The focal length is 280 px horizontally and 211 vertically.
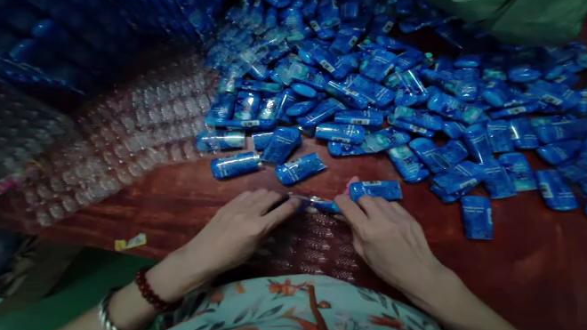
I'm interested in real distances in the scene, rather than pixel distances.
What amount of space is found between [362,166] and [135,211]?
1.057ft

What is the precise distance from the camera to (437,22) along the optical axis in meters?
0.423

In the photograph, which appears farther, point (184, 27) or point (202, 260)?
point (184, 27)

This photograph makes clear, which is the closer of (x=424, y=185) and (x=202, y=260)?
(x=202, y=260)

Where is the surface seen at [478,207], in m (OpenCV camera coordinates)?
(0.246, 0.072, 0.379)

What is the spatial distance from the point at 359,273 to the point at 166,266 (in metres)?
0.225

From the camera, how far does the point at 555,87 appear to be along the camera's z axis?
0.393 meters

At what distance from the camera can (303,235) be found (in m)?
0.399

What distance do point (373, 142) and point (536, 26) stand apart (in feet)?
0.931

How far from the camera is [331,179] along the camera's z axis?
414 mm

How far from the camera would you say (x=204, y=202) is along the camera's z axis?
409 mm

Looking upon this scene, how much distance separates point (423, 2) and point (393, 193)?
1.415ft

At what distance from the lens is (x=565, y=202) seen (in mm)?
387

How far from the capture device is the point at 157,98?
0.404m

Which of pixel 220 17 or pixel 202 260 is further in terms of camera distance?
pixel 220 17

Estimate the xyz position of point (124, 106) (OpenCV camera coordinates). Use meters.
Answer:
(-0.260, -0.121, 0.430)

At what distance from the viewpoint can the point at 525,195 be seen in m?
0.398

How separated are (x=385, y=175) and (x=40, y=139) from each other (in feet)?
1.592

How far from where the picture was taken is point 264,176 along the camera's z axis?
16.57 inches

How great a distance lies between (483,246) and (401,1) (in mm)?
527

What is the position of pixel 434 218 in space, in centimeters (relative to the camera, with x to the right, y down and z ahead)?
(19.3, 9.4, 39.6)
